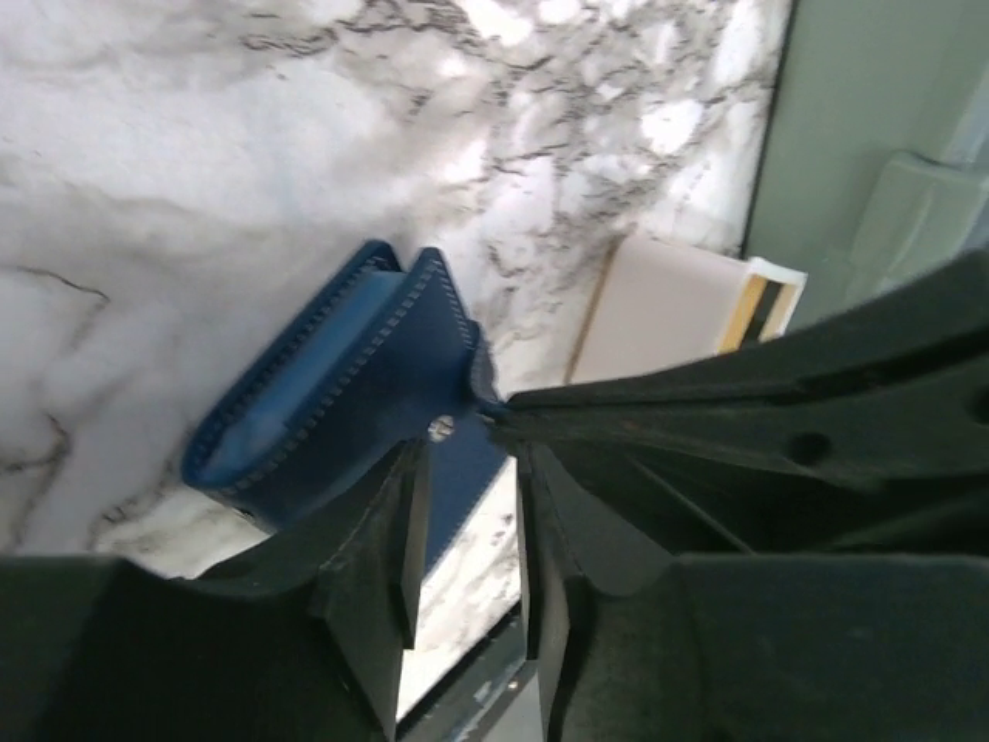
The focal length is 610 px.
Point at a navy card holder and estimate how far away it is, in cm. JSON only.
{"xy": [379, 367], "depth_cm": 14.5}
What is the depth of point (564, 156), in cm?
21.4
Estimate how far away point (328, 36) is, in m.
0.119
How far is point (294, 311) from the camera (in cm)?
14.1
